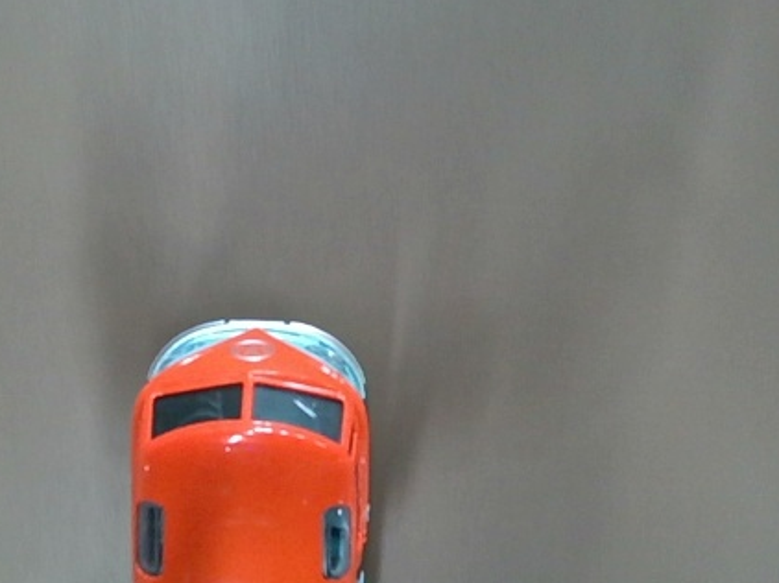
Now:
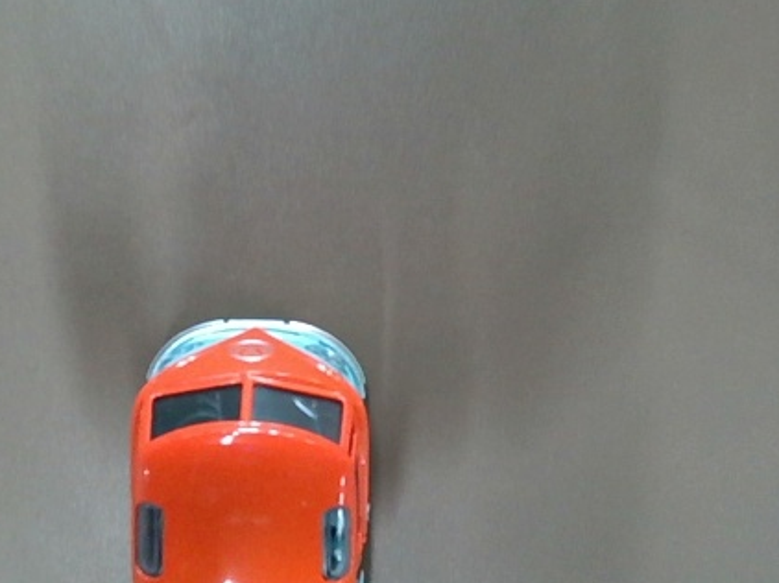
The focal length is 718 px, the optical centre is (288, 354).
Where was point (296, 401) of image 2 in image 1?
moved
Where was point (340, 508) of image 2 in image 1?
moved
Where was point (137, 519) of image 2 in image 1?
moved
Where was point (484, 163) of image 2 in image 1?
out of view
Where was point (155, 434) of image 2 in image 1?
moved
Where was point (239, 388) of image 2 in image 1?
moved
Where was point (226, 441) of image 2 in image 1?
moved
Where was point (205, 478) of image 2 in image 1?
moved
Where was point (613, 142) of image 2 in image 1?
out of view
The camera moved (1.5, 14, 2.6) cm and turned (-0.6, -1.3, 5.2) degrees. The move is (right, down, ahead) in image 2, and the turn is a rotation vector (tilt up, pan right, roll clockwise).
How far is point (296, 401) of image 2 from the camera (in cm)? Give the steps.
Match in image 1: it moved, so can't triangulate
Estimated depth ≈ 13.7 cm
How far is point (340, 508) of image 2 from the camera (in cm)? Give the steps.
Match in image 1: it moved, so can't triangulate
Estimated depth ≈ 13.7 cm
